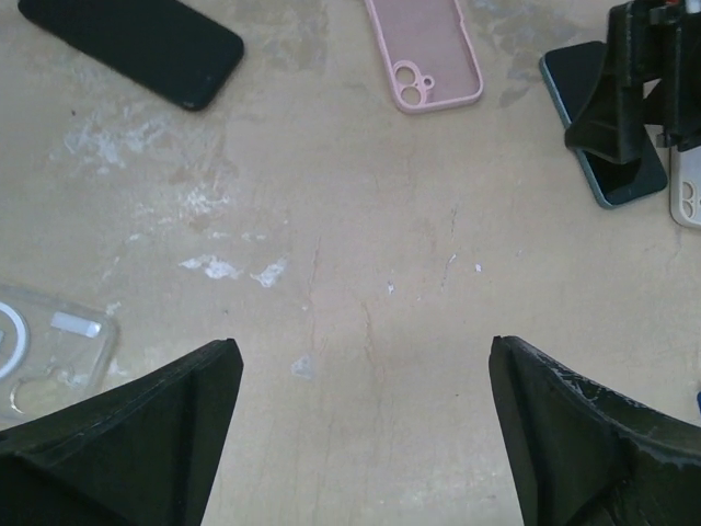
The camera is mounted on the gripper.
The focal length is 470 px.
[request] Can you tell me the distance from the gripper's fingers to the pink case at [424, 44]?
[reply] 31.9 cm
